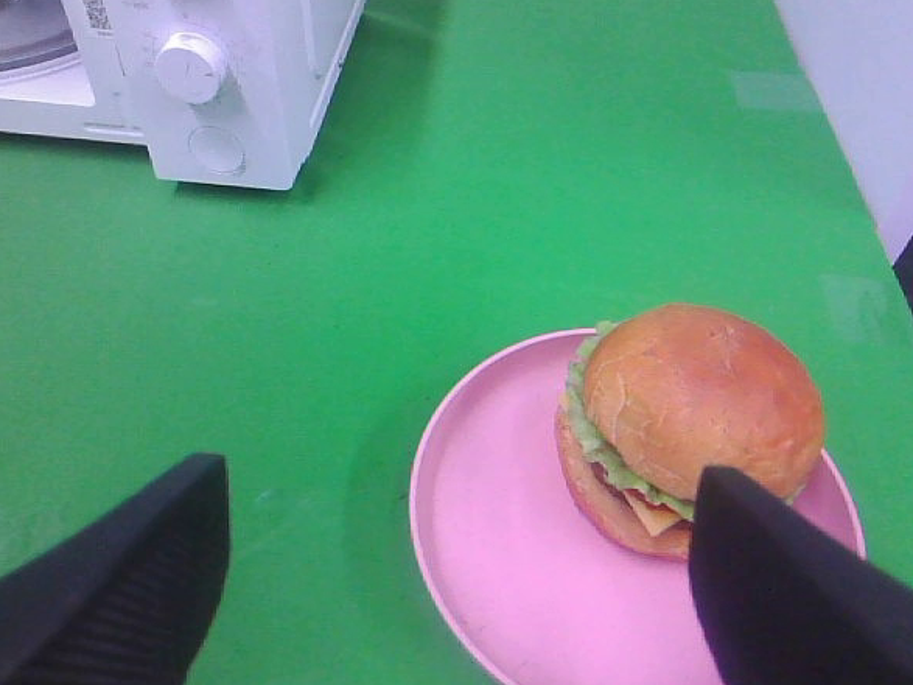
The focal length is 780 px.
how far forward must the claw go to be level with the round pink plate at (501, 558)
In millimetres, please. 201 millimetres
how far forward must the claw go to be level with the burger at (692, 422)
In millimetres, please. 172 millimetres
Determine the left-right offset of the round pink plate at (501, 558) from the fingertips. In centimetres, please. 1.8 centimetres to the right
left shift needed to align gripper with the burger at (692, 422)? no
